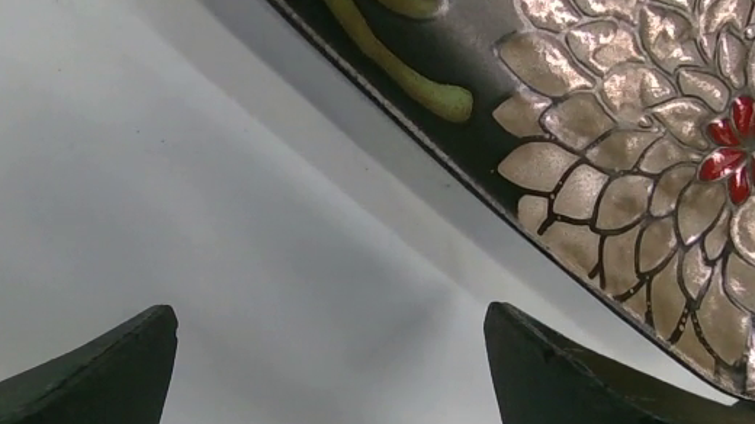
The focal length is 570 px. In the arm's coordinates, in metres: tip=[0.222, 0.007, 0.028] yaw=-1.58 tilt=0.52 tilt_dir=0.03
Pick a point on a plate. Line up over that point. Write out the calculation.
Plate: at (584, 55)
Going straight down, the gripper lands at: (331, 288)
Offset right in the image ≈ 0.061 m
Offset up in the image ≈ 0.066 m
Image right, in the arm's axes = (cos(yaw), sin(yaw)) = (cos(-1.58), sin(-1.58)) = (-0.009, -1.000)
Image up, in the arm's axes = (-sin(yaw), cos(yaw)) = (1.000, -0.009)
Move = offset right × image right + offset up × image up = 0.061 × (-0.009, -1.000) + 0.066 × (1.000, -0.009) = (0.065, -0.062) m
New position = tip + move = (0.222, 0.007) + (0.065, -0.062) = (0.287, -0.055) m
Distance to move = √(0.065² + (-0.062)²) = 0.090 m
Already lined up (within 0.02 m)? 0.090 ≥ 0.02, so no
